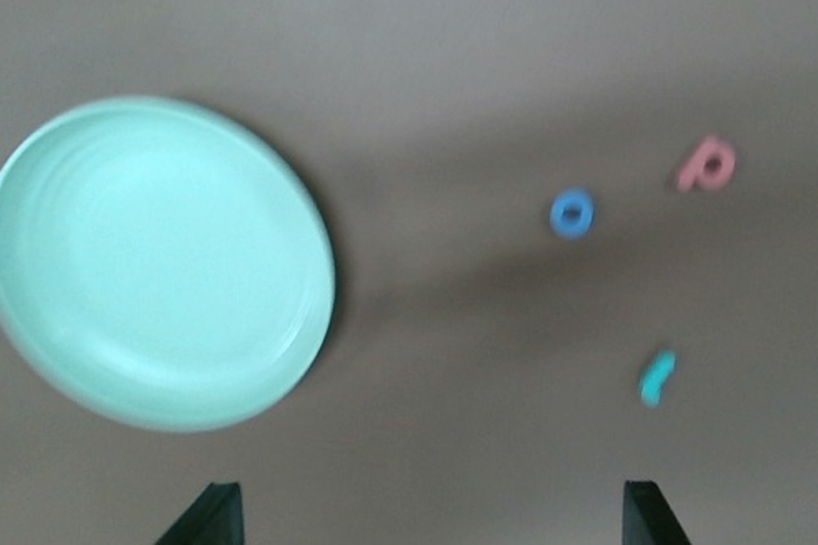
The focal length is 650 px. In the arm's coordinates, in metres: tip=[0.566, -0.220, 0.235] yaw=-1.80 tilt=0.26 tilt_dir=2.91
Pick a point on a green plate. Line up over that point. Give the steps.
Green plate: pixel (160, 275)
Where the gripper would land: (456, 221)
Gap right in the picture ≈ -0.179 m
Gap up in the picture ≈ -0.028 m
Picture right, in the arm's axes = (cos(yaw), sin(yaw)) = (cos(-1.80), sin(-1.80)) = (-0.227, -0.974)
Picture up, in the arm's axes = (-sin(yaw), cos(yaw)) = (0.974, -0.227)
Move = gap right * picture right + gap up * picture up = -0.179 * (-0.227, -0.974) + (-0.028) * (0.974, -0.227) = (0.013, 0.181) m
Target = tip + move = (0.566, -0.220) + (0.013, 0.181) = (0.579, -0.039) m
Distance to move = sqrt(0.013^2 + 0.181^2) = 0.181 m
Lined up before moving (within 0.02 m)? 0.181 >= 0.02, so no
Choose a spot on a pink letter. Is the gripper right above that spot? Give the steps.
Pink letter: pixel (708, 169)
Where the gripper would land: (456, 221)
Gap right in the picture ≈ 0.148 m
Gap up in the picture ≈ 0.029 m
Picture right, in the arm's axes = (cos(yaw), sin(yaw)) = (cos(-1.80), sin(-1.80)) = (-0.227, -0.974)
Picture up, in the arm's axes = (-sin(yaw), cos(yaw)) = (0.974, -0.227)
Move = gap right * picture right + gap up * picture up = 0.148 * (-0.227, -0.974) + 0.029 * (0.974, -0.227) = (-0.005, -0.151) m
Target = tip + move = (0.566, -0.220) + (-0.005, -0.151) = (0.561, -0.371) m
Distance to move = sqrt((-0.005)^2 + (-0.151)^2) = 0.151 m
Lined up (within 0.02 m)? 0.151 >= 0.02, so no
